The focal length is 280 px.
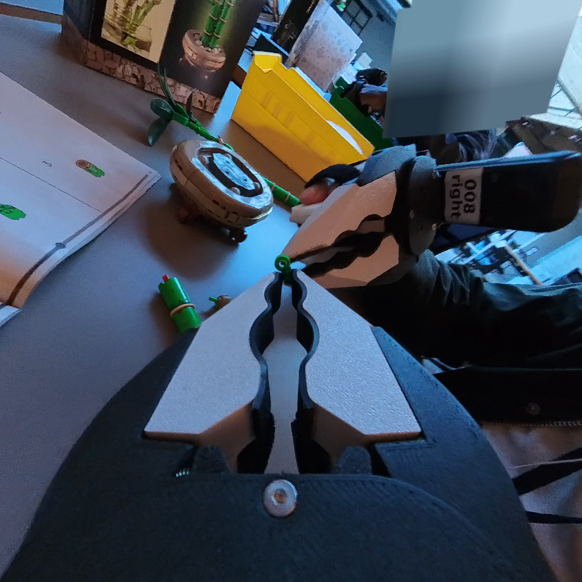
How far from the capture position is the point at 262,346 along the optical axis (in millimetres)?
103

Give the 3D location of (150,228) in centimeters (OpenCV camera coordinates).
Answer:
(-11.9, -5.3, 24.2)

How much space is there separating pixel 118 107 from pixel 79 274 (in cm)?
24.4

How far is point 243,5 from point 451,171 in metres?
0.364

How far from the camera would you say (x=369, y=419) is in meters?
0.066

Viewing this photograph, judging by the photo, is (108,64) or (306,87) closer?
(108,64)

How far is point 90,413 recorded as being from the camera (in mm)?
142

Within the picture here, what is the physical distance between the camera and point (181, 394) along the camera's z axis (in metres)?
0.072

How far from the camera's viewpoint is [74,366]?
150mm

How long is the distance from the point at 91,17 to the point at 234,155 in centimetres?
20.3

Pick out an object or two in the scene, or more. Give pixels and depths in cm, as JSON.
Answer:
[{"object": "yellow plastic bin", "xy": [295, 114], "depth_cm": 48.6}, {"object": "red pin", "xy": [166, 279], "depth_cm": 21.1}, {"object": "grey table", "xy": [59, 382], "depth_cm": 14.2}, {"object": "open white instruction booklet", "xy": [23, 180], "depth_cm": 19.0}, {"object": "leafy green stalk", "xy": [173, 114], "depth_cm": 31.7}]

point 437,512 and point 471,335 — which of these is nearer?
point 437,512

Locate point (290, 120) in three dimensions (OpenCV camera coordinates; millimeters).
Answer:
(-2, -290, 494)

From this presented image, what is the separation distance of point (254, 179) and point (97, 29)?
231mm

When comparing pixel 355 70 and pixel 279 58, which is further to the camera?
pixel 355 70

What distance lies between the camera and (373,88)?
0.847 metres

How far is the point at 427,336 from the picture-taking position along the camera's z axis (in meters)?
0.387

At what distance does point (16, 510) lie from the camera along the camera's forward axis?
109mm
